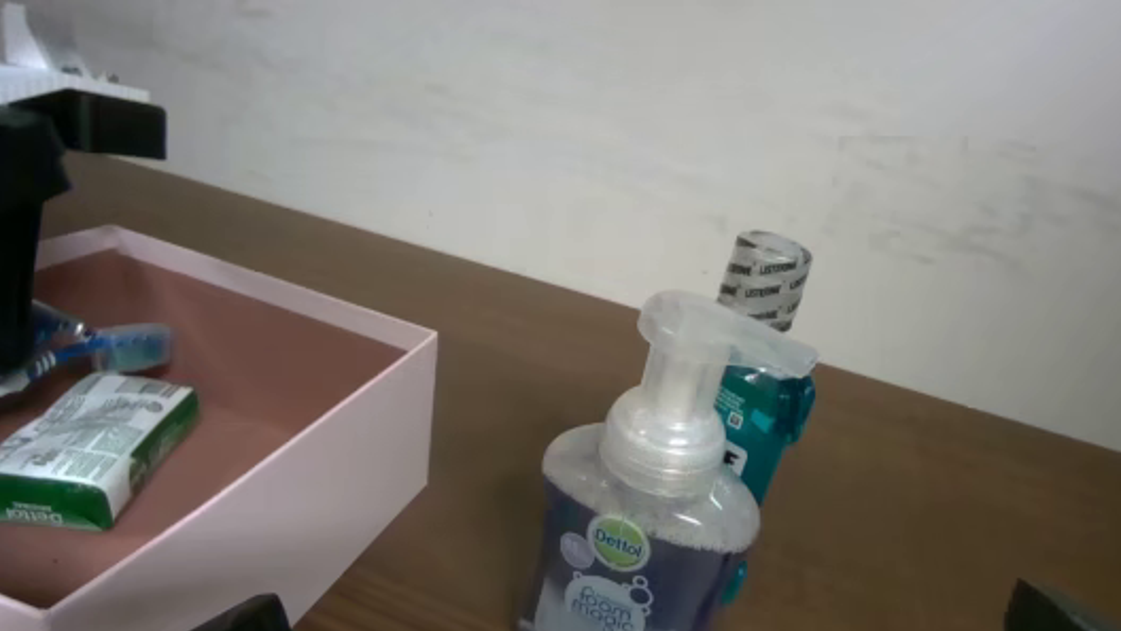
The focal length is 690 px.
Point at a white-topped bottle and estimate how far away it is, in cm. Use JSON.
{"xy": [654, 519], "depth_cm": 23.1}
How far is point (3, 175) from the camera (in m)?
0.242
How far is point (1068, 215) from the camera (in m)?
0.525
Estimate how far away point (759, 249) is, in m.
0.263
